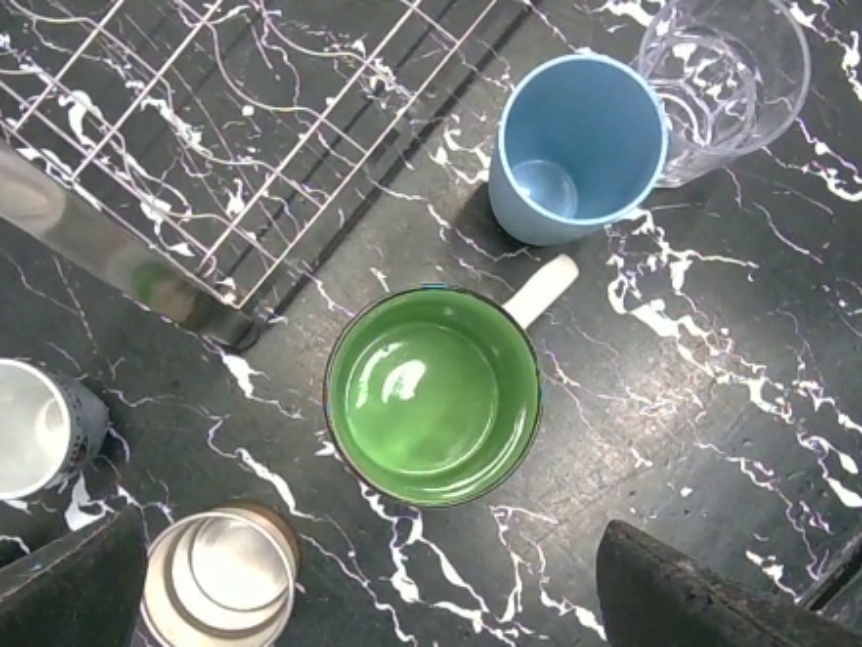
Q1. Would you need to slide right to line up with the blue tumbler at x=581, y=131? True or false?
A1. True

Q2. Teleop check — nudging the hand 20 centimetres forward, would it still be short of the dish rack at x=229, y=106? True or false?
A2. True

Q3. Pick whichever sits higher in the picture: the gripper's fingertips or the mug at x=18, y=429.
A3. The mug at x=18, y=429

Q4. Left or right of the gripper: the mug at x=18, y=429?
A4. left

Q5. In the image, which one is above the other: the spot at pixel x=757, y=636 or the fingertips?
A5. The fingertips

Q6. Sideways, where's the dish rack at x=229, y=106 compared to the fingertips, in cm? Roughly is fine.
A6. left by 9

